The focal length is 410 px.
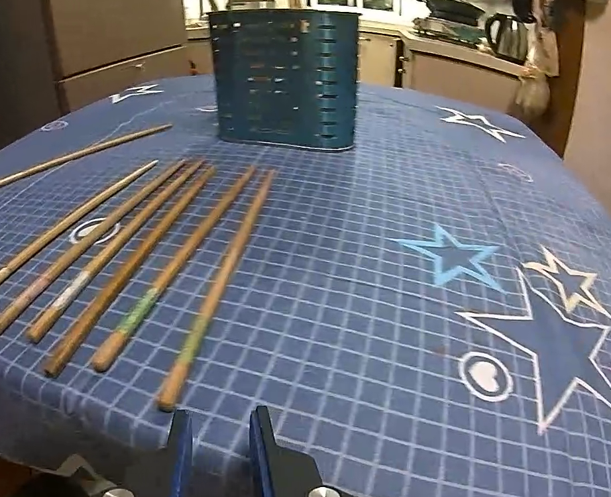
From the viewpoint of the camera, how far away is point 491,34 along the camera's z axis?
4.751 ft

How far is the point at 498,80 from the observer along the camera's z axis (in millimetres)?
1401

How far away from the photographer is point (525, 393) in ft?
0.536

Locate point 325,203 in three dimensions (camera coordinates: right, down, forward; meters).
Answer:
(0.015, -0.033, 0.302)

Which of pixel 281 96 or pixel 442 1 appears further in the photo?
pixel 442 1

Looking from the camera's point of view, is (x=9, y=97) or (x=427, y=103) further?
(x=9, y=97)

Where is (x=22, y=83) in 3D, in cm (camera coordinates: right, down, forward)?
(-67.8, -45.9, 79.6)

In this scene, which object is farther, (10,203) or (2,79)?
(2,79)

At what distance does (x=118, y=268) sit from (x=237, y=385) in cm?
11.3

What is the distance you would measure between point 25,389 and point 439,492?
7.14 inches

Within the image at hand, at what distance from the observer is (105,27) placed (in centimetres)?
84.5

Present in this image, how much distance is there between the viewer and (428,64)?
1447 mm

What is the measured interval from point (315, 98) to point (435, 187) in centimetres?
13.7

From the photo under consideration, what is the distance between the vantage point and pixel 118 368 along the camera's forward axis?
15.9 cm

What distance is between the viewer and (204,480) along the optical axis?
0.431 ft

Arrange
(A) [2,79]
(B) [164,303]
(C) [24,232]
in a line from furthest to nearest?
(A) [2,79]
(C) [24,232]
(B) [164,303]

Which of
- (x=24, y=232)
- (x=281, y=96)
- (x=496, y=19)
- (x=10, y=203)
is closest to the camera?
(x=24, y=232)

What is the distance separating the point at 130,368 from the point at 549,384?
0.200 metres

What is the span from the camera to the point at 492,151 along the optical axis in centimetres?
47.2

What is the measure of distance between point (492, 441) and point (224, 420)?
11.1cm

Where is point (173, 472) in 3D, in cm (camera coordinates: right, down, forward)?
(-2.9, 5.1, 8.0)

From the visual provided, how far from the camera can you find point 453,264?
246mm

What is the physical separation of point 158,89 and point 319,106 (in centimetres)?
47.3
